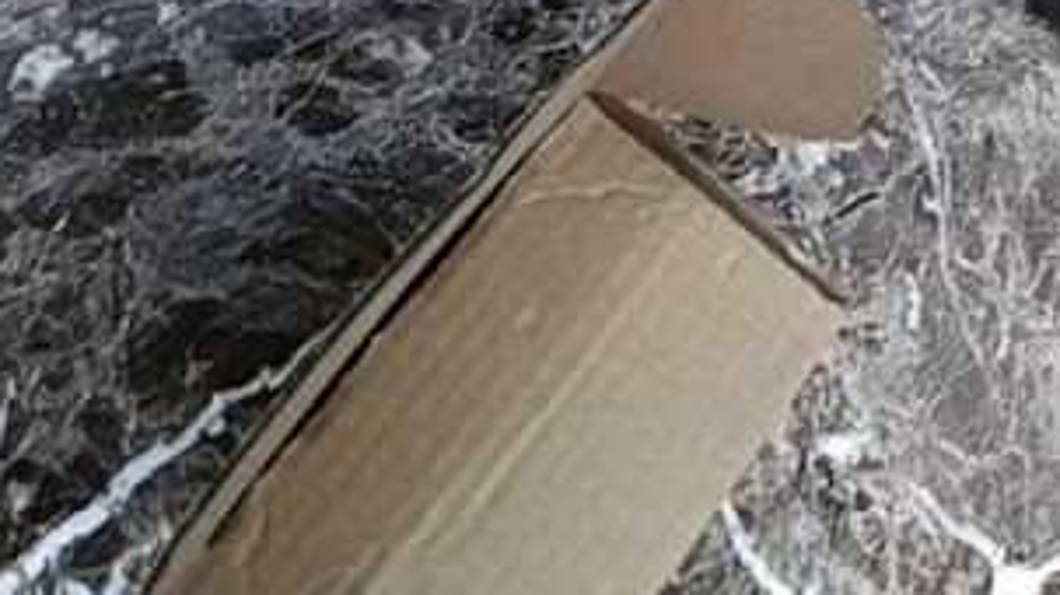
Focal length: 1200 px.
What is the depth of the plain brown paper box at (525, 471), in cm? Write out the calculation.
Real size ≈ 6.3 cm
Opposite edges: (338, 331), (665, 576)
Apparent size = √((665 − 338)² + (576 − 331)²) = 409 px
Depth = focal length × real size / apparent size = 1200 × 6.3 / 409 = 18.5 cm
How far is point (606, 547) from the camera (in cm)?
18.2
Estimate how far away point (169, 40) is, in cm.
27.9
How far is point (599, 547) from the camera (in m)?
0.182
